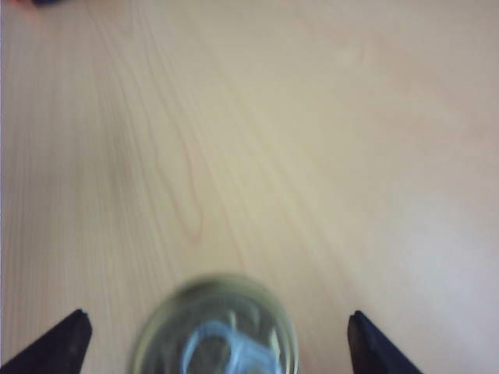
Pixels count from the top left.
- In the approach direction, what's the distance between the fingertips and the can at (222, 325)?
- I'd say 6.3cm.
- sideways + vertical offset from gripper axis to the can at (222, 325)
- Move 0.9cm left and 8.4cm down.
